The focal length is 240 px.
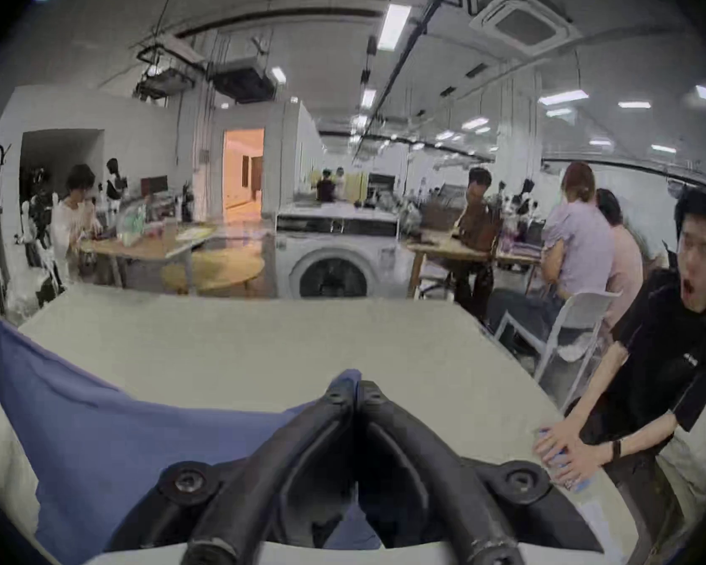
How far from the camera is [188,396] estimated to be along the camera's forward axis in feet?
1.319

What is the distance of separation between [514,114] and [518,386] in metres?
6.748

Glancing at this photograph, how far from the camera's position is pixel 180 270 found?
1.377 meters

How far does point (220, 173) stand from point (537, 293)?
6546mm

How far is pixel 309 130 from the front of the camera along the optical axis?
5.826 metres

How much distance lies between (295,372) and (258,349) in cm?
13.8

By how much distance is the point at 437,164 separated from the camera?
6.801 metres

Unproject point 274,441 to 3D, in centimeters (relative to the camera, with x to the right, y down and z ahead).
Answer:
(-2.6, 5.2, 6.4)

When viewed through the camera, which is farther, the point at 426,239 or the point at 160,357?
the point at 426,239

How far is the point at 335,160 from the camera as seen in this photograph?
21.681ft

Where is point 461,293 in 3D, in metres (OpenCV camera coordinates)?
(0.865, 0.090, 1.783)

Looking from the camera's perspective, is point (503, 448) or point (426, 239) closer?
point (503, 448)

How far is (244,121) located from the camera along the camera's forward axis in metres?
4.607

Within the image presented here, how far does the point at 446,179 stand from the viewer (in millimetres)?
6896

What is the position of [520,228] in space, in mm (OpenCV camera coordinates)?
(1166, -372, 1372)

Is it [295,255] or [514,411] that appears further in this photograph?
[295,255]

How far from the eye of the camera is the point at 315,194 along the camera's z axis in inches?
221.45

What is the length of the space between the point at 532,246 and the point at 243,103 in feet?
21.386

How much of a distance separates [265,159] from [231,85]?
205.9cm

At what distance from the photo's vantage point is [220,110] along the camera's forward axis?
435.9 centimetres

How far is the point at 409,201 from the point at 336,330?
960mm

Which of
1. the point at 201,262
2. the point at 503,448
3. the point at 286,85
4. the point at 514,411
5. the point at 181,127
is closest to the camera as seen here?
the point at 503,448

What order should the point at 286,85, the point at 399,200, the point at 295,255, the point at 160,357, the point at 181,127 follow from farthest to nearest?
the point at 286,85 → the point at 181,127 → the point at 399,200 → the point at 295,255 → the point at 160,357
